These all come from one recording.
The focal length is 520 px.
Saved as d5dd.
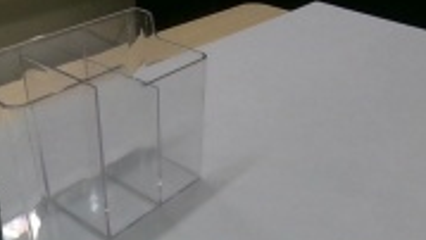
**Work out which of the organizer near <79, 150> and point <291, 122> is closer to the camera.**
the organizer near <79, 150>

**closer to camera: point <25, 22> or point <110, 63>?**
point <110, 63>

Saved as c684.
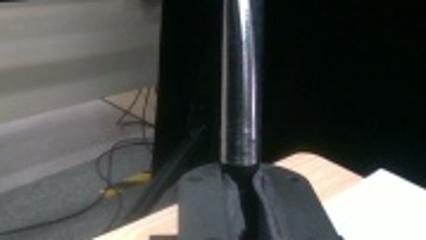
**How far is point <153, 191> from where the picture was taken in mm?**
1503 millimetres

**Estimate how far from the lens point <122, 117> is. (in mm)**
2136 millimetres

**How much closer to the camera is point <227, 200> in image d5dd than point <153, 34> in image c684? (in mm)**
1489 millimetres

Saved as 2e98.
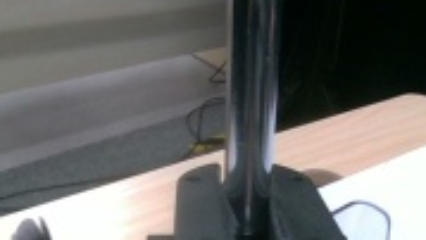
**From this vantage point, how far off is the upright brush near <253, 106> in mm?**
86 millimetres

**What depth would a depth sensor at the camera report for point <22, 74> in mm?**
1379 millimetres

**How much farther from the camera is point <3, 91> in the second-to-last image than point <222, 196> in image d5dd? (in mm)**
1120 millimetres

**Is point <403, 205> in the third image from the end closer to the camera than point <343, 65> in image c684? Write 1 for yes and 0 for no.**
1

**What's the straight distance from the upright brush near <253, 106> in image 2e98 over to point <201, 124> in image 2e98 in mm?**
1811 millimetres

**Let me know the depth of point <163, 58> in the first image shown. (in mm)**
313 millimetres

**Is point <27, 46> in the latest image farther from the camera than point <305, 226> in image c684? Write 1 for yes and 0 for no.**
1

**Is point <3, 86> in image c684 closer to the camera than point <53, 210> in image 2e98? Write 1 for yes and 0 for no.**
0

